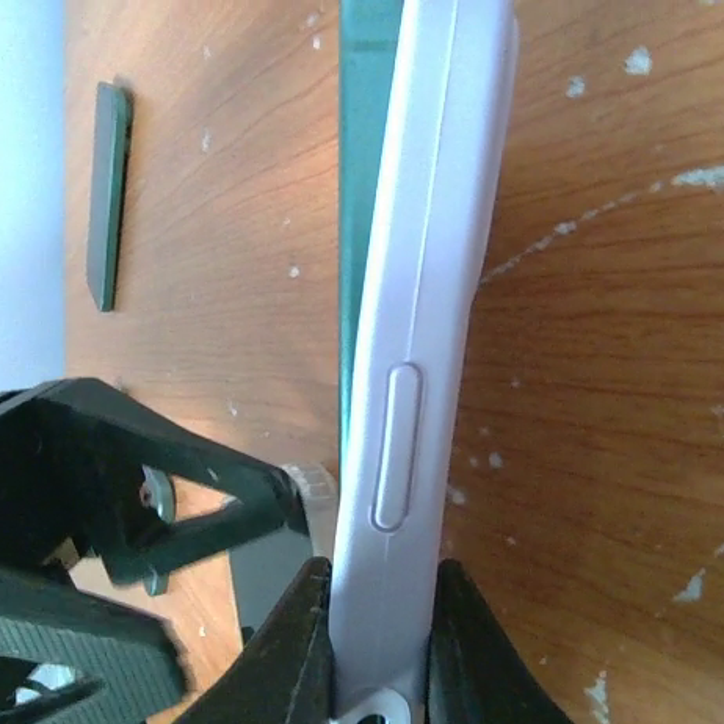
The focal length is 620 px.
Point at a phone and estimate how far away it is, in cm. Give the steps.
Position in the image: (113, 113)
Endpoints: (101, 311), (115, 85)
Size in pixels = sqrt((115 - 101)^2 + (311 - 85)^2) = 226 px
Actual size ≈ 14.5 cm
Depth = focal length * actual size / size in pixels = 620 * 14.5 / 226 = 39.8 cm
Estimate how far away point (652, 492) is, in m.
0.099
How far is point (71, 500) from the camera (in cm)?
18.3
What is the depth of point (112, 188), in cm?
39.0
